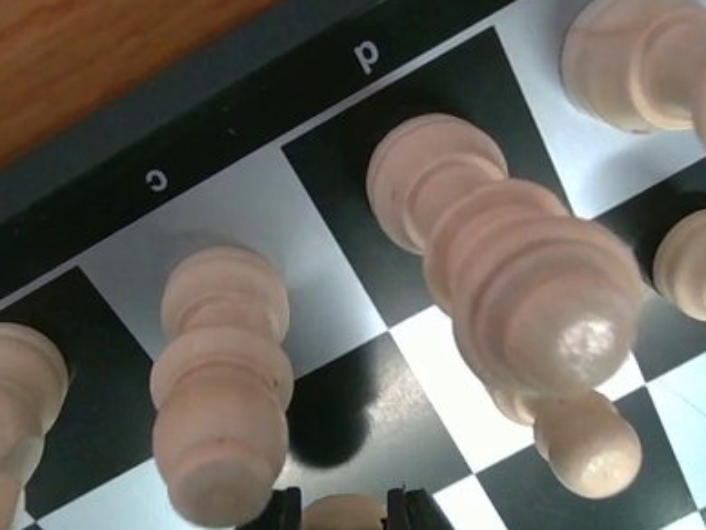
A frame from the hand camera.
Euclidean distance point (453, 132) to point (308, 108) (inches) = 0.8
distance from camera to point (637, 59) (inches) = 3.2
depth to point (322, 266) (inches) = 4.0
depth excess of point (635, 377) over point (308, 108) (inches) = 0.9
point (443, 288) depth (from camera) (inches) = 2.7
